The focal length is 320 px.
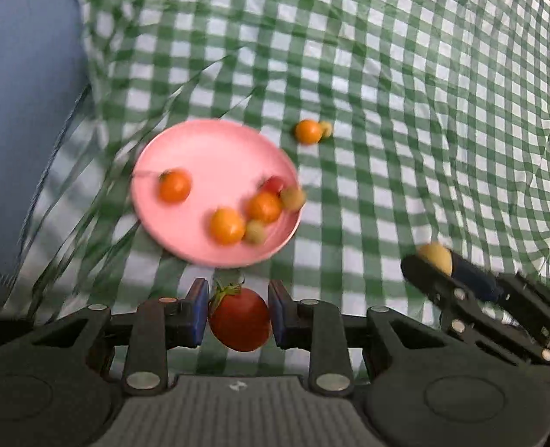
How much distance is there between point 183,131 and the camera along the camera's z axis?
38.1 centimetres

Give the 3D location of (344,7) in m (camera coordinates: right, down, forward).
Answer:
(0.147, -0.411, 0.513)

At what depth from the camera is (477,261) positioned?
467 mm

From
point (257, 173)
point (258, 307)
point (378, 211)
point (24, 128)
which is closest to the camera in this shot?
point (258, 307)

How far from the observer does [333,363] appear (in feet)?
0.227

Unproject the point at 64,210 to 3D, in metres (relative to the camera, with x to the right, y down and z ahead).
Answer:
(-0.208, -0.011, 0.272)

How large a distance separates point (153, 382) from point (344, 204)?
1.322 feet

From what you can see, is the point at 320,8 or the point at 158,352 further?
the point at 320,8

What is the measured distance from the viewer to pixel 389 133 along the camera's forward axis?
0.546 m

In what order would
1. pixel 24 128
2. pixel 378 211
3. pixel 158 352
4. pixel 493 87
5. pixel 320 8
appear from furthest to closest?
1. pixel 493 87
2. pixel 320 8
3. pixel 378 211
4. pixel 24 128
5. pixel 158 352

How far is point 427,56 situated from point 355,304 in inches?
21.79

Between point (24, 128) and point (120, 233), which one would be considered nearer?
point (24, 128)

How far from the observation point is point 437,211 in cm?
49.0

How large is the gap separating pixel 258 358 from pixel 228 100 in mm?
361

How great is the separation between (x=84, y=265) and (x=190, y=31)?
41.9 cm

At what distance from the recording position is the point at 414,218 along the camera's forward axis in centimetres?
46.5

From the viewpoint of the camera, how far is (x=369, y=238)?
1.384 ft

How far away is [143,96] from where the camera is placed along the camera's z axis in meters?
0.405

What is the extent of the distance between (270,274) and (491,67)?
71.8cm

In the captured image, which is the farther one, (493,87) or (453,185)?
(493,87)

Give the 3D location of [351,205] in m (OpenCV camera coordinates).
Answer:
(0.106, -0.024, 0.441)

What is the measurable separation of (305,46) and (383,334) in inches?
22.77

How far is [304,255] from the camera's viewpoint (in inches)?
15.02
